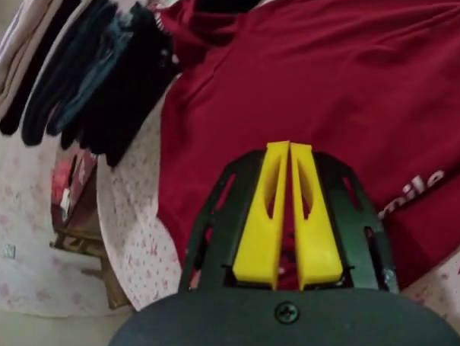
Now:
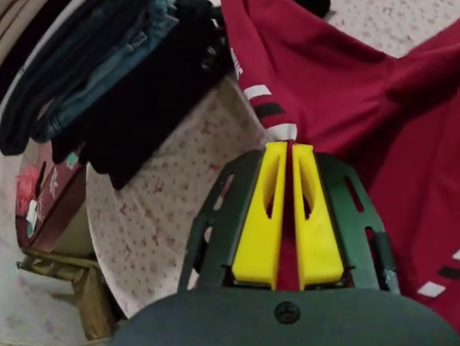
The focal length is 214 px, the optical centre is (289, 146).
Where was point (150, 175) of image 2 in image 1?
[131, 153]
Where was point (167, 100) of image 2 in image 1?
[136, 95]
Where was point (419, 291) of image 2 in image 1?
hidden
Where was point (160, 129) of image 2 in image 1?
[135, 117]
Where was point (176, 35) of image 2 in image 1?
[133, 45]
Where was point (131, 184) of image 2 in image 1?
[121, 161]
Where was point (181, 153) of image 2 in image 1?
[147, 134]
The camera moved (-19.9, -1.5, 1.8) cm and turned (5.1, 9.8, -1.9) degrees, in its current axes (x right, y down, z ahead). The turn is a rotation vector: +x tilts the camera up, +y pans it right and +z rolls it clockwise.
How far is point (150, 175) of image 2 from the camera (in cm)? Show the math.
Same point in image 1: (131, 153)
Lens distortion: too large to triangulate
Depth by eye: about 34.8 cm
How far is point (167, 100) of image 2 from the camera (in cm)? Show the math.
Same point in image 1: (136, 95)
Lens distortion: too large to triangulate
Depth by eye: about 33.5 cm
